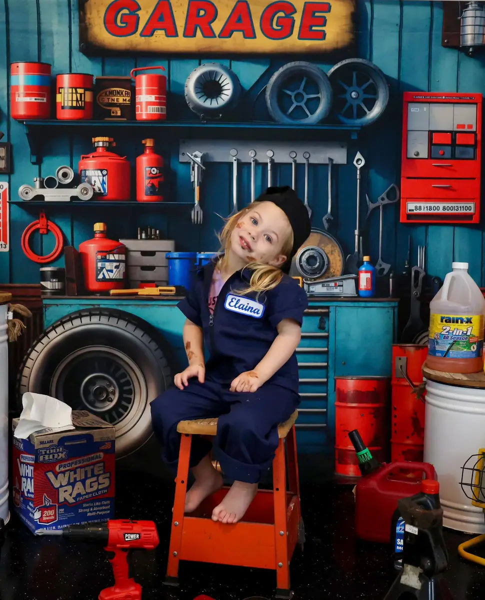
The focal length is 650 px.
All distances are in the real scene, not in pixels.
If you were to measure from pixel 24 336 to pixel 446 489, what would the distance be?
1849 mm

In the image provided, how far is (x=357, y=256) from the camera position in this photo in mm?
2787

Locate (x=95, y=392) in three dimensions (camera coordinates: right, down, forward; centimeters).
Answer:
(-64, 40, 282)

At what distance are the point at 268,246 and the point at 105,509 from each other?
114cm

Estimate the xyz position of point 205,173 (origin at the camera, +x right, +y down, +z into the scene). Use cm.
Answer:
(-16, -55, 278)

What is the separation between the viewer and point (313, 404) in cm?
280

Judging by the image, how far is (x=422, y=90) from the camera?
2.74m

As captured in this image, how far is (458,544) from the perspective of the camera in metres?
2.16

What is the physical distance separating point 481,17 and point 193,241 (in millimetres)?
1530

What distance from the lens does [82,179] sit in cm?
278

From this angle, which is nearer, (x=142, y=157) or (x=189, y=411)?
(x=189, y=411)

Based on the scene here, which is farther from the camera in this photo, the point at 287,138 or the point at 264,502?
the point at 287,138

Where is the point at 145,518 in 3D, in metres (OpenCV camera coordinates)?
(-0.35, 0.79, 2.34)

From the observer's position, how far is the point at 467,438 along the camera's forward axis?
88.8 inches

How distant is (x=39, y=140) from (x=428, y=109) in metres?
1.67

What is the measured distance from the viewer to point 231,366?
2.01 metres

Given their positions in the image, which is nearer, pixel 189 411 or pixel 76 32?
pixel 189 411

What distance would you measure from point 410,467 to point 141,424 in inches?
46.8

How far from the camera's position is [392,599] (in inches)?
65.2

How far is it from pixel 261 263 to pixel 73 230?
44.4 inches

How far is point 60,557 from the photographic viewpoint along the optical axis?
2.05m
